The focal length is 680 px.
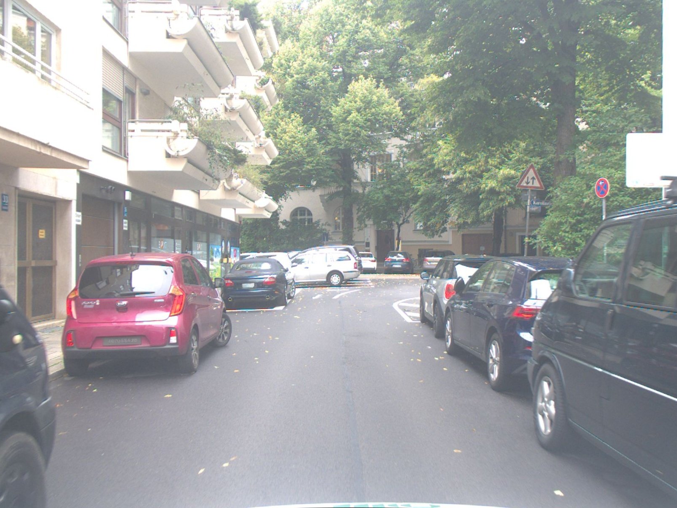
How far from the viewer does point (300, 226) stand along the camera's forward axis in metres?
51.7

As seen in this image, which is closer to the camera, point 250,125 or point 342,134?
point 250,125

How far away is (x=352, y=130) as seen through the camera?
41.9 metres

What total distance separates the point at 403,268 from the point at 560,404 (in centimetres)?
3844

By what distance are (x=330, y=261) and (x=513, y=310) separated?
70.4 feet

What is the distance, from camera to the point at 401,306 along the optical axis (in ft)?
59.6

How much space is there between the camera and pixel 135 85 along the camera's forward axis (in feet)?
58.1

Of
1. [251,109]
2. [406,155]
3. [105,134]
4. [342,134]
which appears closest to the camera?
[105,134]

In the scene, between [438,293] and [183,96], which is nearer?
[438,293]

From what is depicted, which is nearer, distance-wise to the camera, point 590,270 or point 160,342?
point 590,270

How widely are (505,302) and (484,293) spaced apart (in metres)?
0.74

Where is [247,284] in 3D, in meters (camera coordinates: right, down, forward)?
(-2.39, 0.77, 18.04)

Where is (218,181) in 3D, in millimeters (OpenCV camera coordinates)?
(-3713, -2134, 21262)

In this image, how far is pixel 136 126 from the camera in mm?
16729

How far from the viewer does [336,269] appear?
1131 inches

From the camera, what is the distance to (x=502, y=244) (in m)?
51.0

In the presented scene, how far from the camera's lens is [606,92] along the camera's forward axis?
2057cm

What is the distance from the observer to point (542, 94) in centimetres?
2128

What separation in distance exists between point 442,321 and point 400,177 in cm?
3431

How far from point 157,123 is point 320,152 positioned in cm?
2392

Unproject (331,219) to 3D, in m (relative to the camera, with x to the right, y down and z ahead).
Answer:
(-0.57, -2.80, 58.20)

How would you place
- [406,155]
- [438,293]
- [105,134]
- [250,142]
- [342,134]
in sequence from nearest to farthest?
1. [438,293]
2. [105,134]
3. [250,142]
4. [342,134]
5. [406,155]

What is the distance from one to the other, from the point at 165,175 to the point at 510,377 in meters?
12.3
